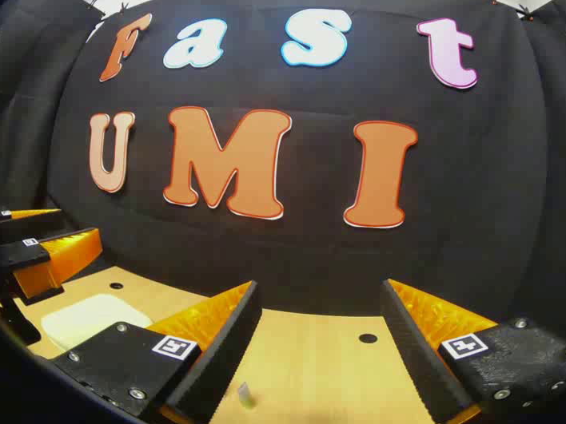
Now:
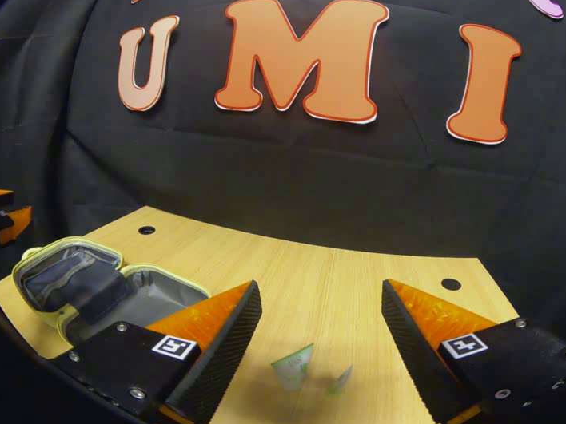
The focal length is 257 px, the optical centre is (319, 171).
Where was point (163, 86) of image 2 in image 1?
[125, 176]
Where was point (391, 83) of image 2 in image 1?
[295, 184]
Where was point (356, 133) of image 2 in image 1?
[270, 225]
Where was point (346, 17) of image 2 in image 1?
[256, 130]
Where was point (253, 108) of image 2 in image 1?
[191, 204]
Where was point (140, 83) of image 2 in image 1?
[107, 168]
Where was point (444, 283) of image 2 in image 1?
[361, 337]
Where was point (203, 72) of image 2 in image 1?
[154, 167]
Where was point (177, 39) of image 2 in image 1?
[134, 135]
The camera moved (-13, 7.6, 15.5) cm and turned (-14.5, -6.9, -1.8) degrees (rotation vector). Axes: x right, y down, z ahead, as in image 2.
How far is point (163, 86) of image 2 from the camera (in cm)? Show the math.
Same point in image 1: (125, 176)
Lens distortion: too large to triangulate
Depth ~ 55.7 cm
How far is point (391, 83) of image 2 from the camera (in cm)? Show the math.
Same point in image 1: (295, 184)
Lens distortion: too large to triangulate
Depth ~ 47.1 cm
